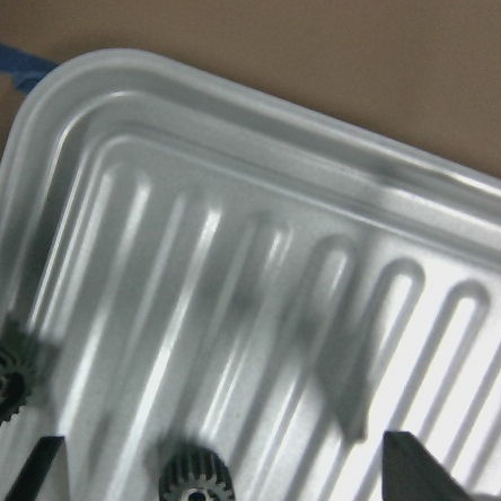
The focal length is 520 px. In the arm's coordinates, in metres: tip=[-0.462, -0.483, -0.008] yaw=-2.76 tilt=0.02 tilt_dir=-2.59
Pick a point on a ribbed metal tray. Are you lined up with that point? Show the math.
Ribbed metal tray: pixel (244, 274)
Going straight down, the gripper lands at: (221, 446)
Gap right in the picture ~ 0.006 m
Gap up in the picture ~ 0.053 m
Picture right, in the arm's axes = (cos(yaw), sin(yaw)) = (cos(-2.76), sin(-2.76)) = (-0.928, -0.372)
Picture up, in the arm's axes = (-sin(yaw), cos(yaw)) = (0.372, -0.928)
Move = gap right * picture right + gap up * picture up = 0.006 * (-0.928, -0.372) + 0.053 * (0.372, -0.928) = (0.014, -0.051) m
Goal = tip + move = (-0.462, -0.483) + (0.014, -0.051) = (-0.448, -0.534) m
Distance to move = sqrt(0.014**2 + (-0.051)**2) = 0.053 m
Lined up (within 0.02 m)? 0.053 >= 0.02, so no
